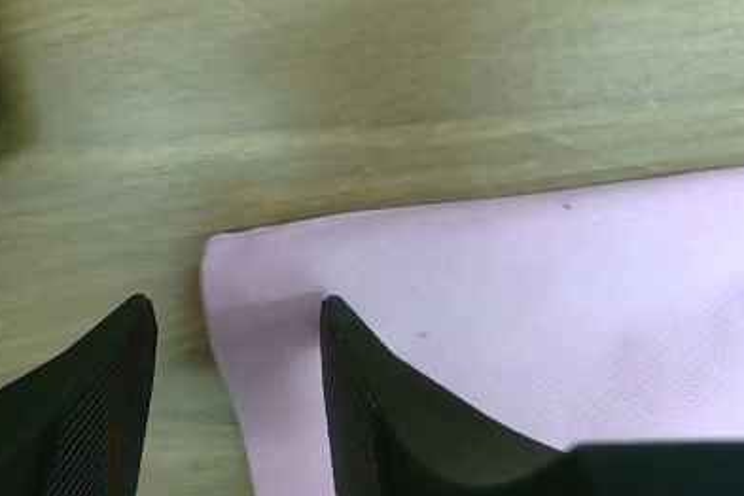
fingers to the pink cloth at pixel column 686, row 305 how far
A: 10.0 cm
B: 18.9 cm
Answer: A
